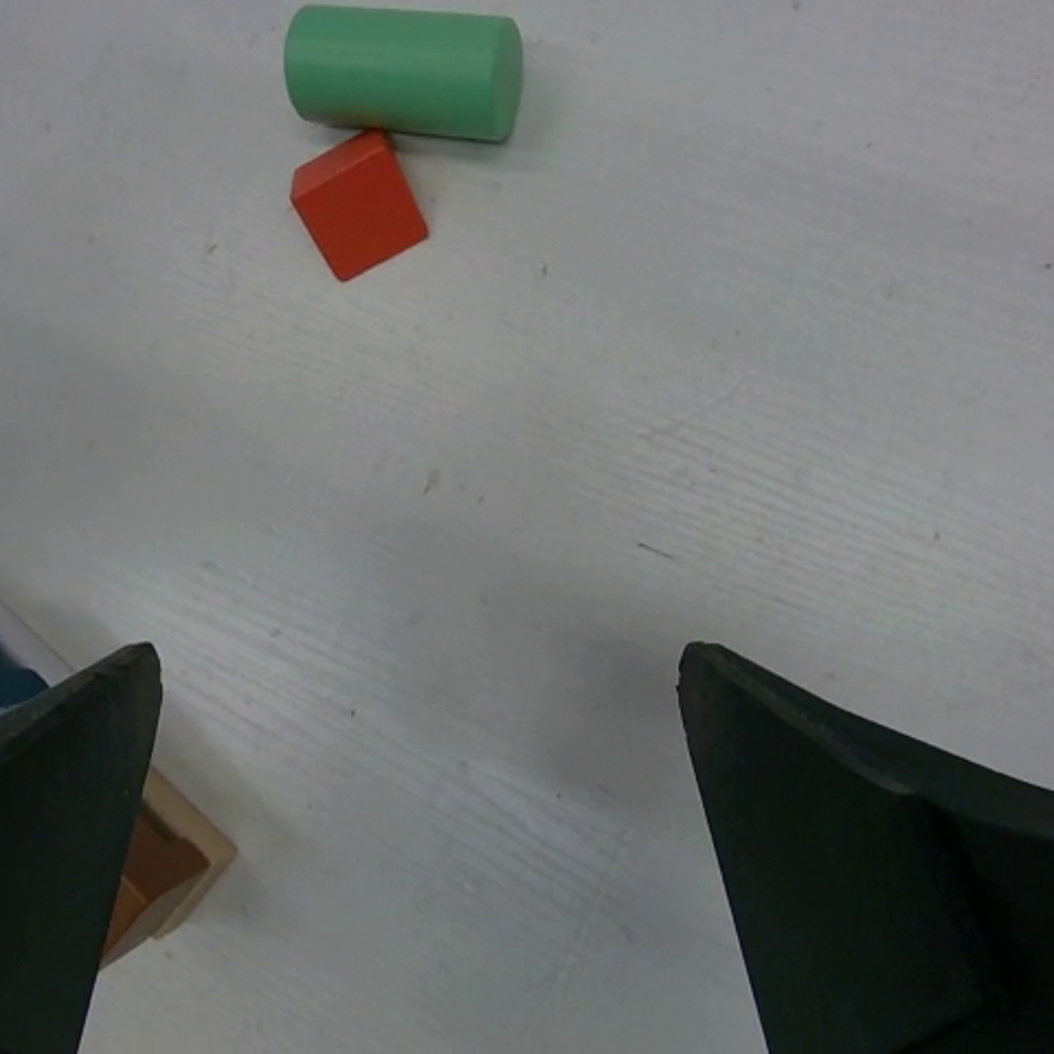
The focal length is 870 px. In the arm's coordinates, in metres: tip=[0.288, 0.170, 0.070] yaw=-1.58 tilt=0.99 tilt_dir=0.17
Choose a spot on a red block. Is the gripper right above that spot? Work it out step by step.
Red block: pixel (359, 205)
Going straight down, the gripper lands at: (509, 635)
Error right in the picture ~ -0.037 m
Error up in the picture ~ 0.114 m
Picture right, in the arm's axes = (cos(yaw), sin(yaw)) = (cos(-1.58), sin(-1.58)) = (-0.009, -1.000)
Picture up, in the arm's axes = (-sin(yaw), cos(yaw)) = (1.000, -0.009)
Move = error right * picture right + error up * picture up = -0.037 * (-0.009, -1.000) + 0.114 * (1.000, -0.009) = (0.114, 0.036) m
Goal = tip + move = (0.288, 0.170) + (0.114, 0.036) = (0.402, 0.206) m
Distance to move = sqrt(0.114**2 + 0.036**2) = 0.120 m
Lined up (within 0.02 m)? 0.120 >= 0.02, so no
